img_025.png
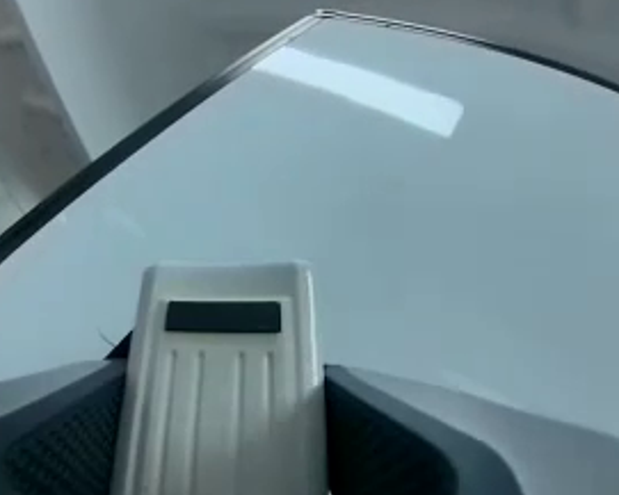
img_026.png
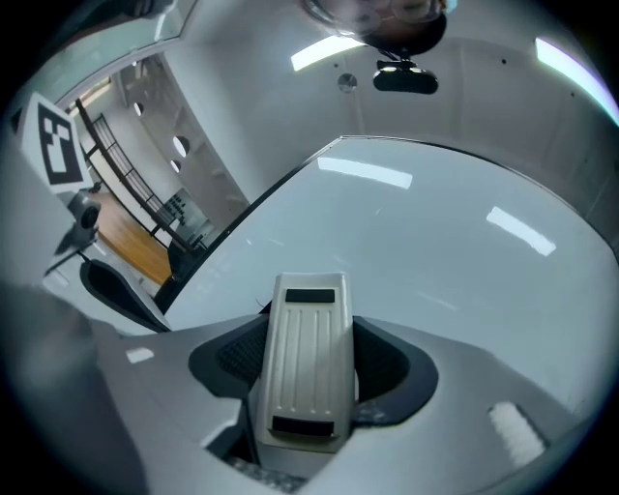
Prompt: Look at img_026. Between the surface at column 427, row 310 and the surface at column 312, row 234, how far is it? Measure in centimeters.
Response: 13.6 cm

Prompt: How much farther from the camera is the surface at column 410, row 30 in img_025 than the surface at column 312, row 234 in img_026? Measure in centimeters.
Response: 17.3 cm

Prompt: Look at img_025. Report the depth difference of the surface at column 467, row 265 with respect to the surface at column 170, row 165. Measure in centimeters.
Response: -3.3 cm

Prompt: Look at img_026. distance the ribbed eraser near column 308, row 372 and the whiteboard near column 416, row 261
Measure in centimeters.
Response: 12.5 cm

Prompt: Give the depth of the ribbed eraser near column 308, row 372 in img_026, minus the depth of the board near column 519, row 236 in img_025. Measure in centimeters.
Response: -10.9 cm

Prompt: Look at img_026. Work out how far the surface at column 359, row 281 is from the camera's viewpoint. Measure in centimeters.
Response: 12.2 cm

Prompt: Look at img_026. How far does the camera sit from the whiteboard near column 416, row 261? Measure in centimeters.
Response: 11.7 cm

